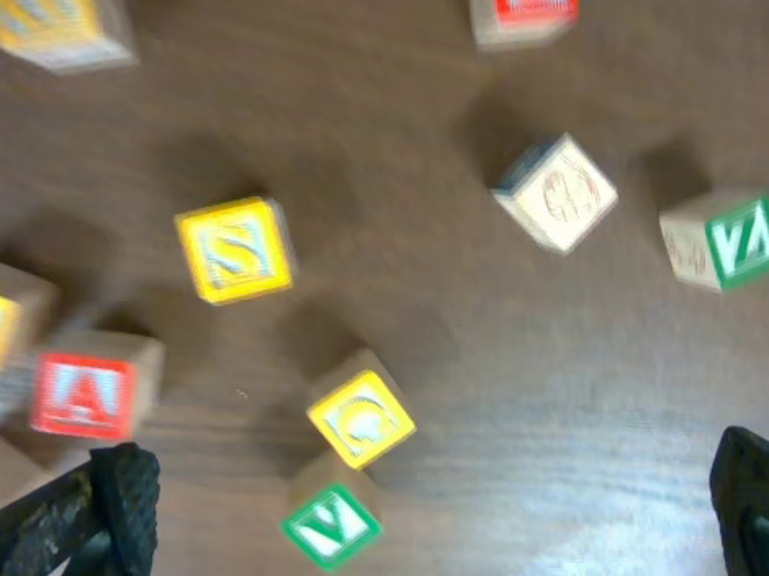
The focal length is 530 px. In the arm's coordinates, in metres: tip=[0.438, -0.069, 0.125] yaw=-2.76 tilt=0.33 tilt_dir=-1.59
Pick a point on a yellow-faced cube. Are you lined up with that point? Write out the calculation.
Yellow-faced cube: at (233, 233)
Going straight down, the gripper lands at: (374, 312)
Gap right in the picture ≈ -0.050 m
Gap up in the picture ≈ 0.035 m
Picture right, in the arm's axes = (cos(yaw), sin(yaw)) = (cos(-2.76), sin(-2.76)) = (-0.928, -0.372)
Picture up, in the arm's axes = (-sin(yaw), cos(yaw)) = (0.372, -0.928)
Move = gap right × picture right + gap up × picture up = -0.050 × (-0.928, -0.372) + 0.035 × (0.372, -0.928) = (0.059, -0.014) m
New position = tip + move = (0.438, -0.069) + (0.059, -0.014) = (0.497, -0.083) m
Distance to move = √(0.059² + (-0.014)²) = 0.061 m
Lined up (within 0.02 m)? 0.061 ≥ 0.02, so no
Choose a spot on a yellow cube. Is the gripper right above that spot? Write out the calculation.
Yellow cube: at (59, 27)
Going straight down, the gripper lands at: (374, 312)
Gap right in the picture ≈ -0.101 m
Gap up in the picture ≈ 0.100 m
Picture right, in the arm's axes = (cos(yaw), sin(yaw)) = (cos(-2.76), sin(-2.76)) = (-0.928, -0.372)
Picture up, in the arm's axes = (-sin(yaw), cos(yaw)) = (0.372, -0.928)
Move = gap right × picture right + gap up × picture up = -0.101 × (-0.928, -0.372) + 0.100 × (0.372, -0.928) = (0.131, -0.055) m
New position = tip + move = (0.438, -0.069) + (0.131, -0.055) = (0.569, -0.124) m
Distance to move = √(0.131² + (-0.055)²) = 0.142 m
Lined up (within 0.02 m)? 0.142 ≥ 0.02, so no
